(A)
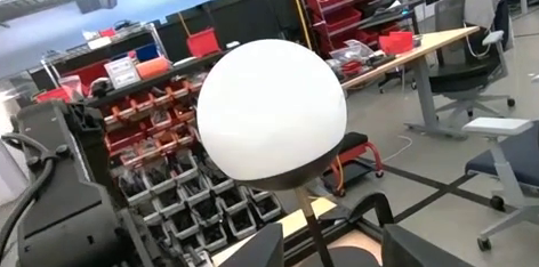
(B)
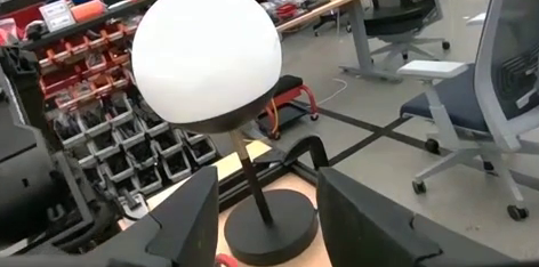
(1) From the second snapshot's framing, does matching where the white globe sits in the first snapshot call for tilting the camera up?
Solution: yes
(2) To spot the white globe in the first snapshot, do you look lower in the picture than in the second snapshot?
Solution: yes
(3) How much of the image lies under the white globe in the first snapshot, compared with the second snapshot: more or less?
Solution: less
